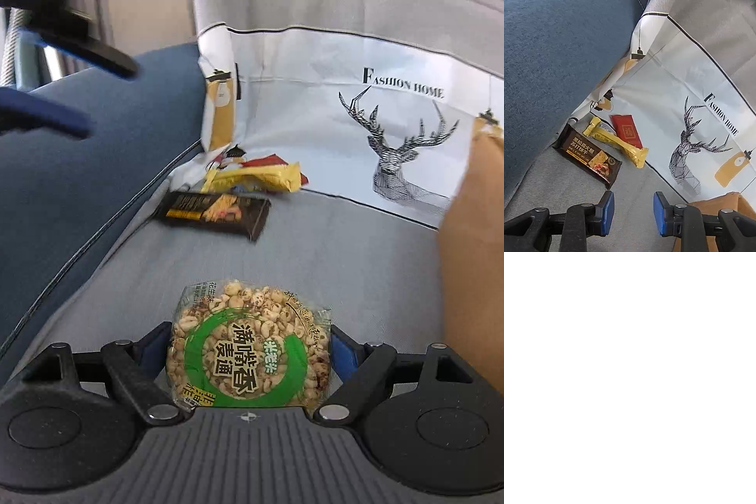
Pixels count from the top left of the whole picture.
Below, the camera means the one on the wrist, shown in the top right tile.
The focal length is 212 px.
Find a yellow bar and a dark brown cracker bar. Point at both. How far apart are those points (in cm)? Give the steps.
Yellow bar: pixel (617, 143), depth ≈ 35.6 cm
Dark brown cracker bar: pixel (590, 154), depth ≈ 33.2 cm
Gap across the image ≈ 4.5 cm
Depth gap = 35.6 - 33.2 = 2.4 cm
Straight-line distance = √(gap across the image² + depth gap²) = √(4.5² + 2.4²) = 5.1 cm
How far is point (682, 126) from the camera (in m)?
0.495
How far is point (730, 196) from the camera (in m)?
0.373
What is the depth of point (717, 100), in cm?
48.1
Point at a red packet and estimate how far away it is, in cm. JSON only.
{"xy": [626, 130], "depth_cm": 41.1}
